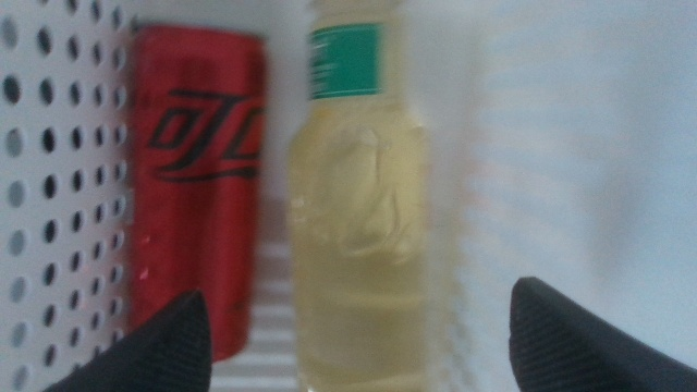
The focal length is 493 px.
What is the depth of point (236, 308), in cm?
22.6
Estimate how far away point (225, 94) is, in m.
0.204
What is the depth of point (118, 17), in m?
0.201
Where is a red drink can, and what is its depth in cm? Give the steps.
Location: (196, 186)
Edges: (134, 190), (258, 196)
Size in the image = √((258 - 134)² + (196 - 190)²) = 124 px
Physical size ≈ 5.2 cm
Distance = focal length × physical size / size in the image = 493 × 5.2 / 124 = 20.7 cm
